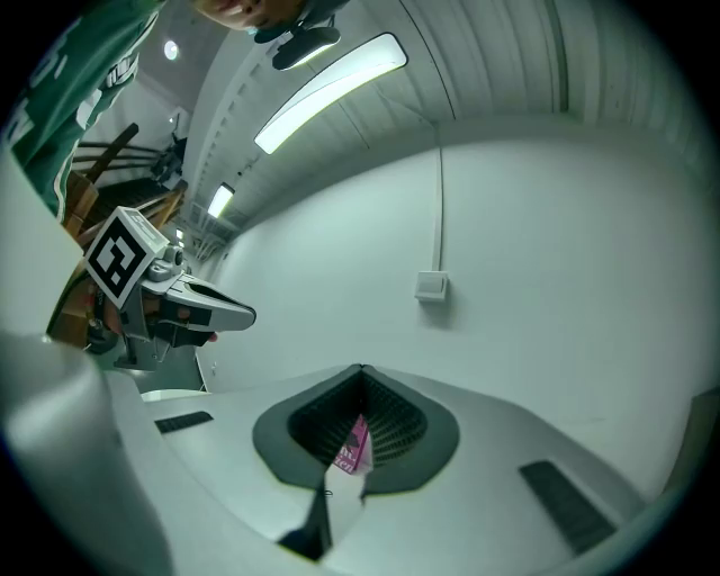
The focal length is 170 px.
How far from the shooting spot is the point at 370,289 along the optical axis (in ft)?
2.033

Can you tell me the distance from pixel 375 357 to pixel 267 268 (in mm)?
1119

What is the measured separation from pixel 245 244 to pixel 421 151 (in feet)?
7.348

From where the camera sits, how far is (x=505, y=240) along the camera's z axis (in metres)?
0.419

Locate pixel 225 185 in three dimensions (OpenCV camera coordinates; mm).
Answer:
(-1597, -1166, 1474)

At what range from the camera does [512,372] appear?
11.85 inches

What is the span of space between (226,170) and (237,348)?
2208 millimetres

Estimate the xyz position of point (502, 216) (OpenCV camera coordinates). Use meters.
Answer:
(0.460, -0.229, 0.446)

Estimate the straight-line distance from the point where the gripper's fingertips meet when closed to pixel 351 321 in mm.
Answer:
511

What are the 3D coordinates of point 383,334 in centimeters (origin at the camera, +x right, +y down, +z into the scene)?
(6.3, 15.7, 52.5)

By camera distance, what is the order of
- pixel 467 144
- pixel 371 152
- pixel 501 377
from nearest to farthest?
1. pixel 501 377
2. pixel 467 144
3. pixel 371 152

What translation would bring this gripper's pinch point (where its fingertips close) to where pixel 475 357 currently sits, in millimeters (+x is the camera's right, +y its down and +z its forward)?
(291, 129, 259)

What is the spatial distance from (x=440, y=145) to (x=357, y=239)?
0.725 meters

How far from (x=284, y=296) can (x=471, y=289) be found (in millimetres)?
910

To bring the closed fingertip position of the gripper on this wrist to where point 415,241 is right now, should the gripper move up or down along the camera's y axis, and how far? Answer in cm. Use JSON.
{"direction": "up", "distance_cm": 21.5}

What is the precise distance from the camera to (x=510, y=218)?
42.8 cm

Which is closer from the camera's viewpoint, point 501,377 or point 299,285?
point 501,377

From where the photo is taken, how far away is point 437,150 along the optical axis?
2.398 feet

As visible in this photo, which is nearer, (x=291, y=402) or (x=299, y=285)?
(x=291, y=402)

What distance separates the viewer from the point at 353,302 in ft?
2.097

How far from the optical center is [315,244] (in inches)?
37.37

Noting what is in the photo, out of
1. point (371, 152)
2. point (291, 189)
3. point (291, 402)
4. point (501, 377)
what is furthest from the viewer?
point (291, 189)

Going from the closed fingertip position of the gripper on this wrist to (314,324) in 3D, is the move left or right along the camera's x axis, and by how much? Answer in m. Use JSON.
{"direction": "left", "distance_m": 0.204}

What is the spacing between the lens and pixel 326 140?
3.843 ft

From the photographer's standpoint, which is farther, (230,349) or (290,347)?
(230,349)

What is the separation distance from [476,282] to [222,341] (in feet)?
6.372

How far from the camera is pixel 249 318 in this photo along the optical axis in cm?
16.6
